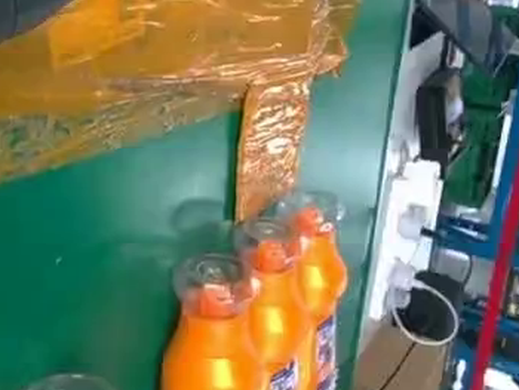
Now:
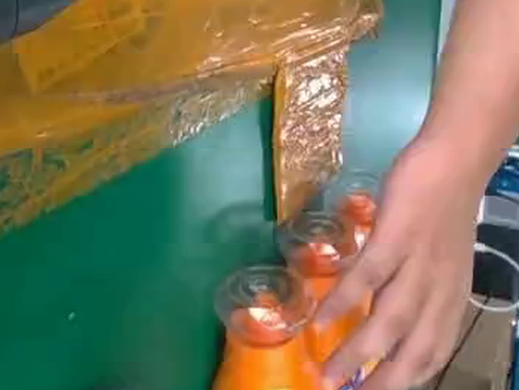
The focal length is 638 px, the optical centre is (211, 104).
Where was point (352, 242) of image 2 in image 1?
[298, 245]
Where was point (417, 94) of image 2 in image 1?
[372, 134]
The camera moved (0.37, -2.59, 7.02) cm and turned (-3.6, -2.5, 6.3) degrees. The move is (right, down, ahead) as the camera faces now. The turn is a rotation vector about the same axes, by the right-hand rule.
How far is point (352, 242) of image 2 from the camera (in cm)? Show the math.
Same point in image 1: (298, 245)
Lens distortion: small
Corrected for the turn = (298, 245) rotated by (3.6, 2.5, -6.3) degrees = (338, 193)
Parallax in y = 193 - 242 = -49 px
Pixels from centre = 193 - 104 = 89 px
Depth = (focal length * move down - pixels from centre * move ahead) / parallax = (638 * (-2.59) - 89 * 7.02) / (-49) = (-1652.42 - 624.78) / (-49) = -2277.2 / (-49) = 46.5 cm
